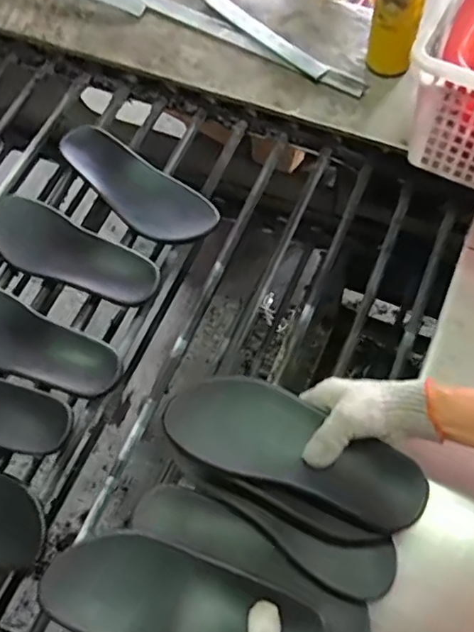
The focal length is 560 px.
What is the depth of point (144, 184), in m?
0.729
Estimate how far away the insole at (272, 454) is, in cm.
52.7
